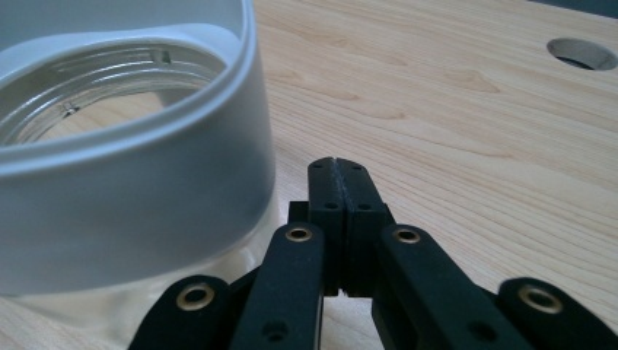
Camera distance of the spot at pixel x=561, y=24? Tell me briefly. About 28.8 centimetres from the camera.
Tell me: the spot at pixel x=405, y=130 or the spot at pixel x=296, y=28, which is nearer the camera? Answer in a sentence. That would be the spot at pixel x=405, y=130.
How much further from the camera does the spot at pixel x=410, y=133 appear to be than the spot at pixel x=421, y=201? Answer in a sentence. The gap is 3.2 centimetres.
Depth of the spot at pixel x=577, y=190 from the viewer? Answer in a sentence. It's roughly 16.9 centimetres from the lens.
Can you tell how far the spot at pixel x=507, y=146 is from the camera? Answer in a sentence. I'd estimate 18.8 centimetres.
